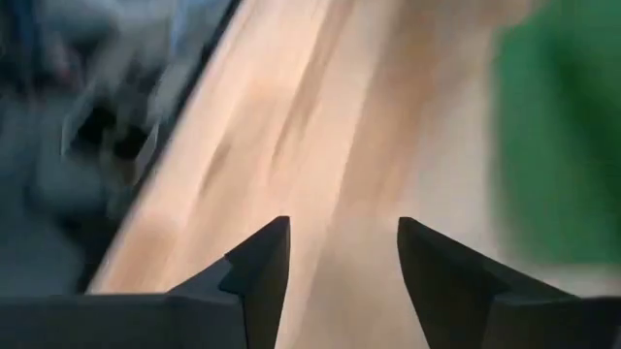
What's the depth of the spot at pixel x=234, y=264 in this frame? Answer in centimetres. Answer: about 7.0 cm
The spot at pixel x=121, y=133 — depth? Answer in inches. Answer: about 7.3 in
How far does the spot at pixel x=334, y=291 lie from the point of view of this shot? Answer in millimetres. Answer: about 114 mm
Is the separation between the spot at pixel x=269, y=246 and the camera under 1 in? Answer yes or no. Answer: no
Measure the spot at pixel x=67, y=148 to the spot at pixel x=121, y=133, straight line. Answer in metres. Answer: about 0.028 m
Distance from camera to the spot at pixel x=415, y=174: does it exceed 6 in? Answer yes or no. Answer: no
